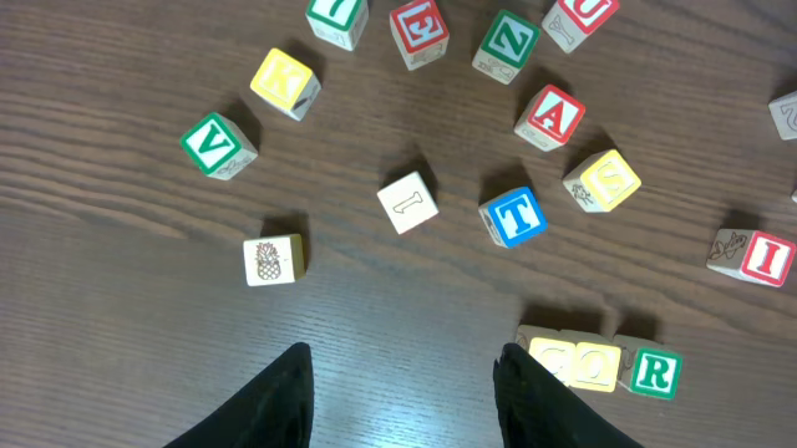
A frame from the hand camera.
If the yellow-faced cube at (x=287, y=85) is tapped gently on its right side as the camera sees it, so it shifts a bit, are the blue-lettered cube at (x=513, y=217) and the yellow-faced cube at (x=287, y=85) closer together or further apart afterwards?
further apart
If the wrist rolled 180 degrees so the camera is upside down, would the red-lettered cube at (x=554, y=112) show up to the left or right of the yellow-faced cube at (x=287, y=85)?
left
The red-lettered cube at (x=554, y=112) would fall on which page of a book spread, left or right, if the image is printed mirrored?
left
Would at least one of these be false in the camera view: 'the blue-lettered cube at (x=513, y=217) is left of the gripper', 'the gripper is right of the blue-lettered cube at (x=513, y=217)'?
yes
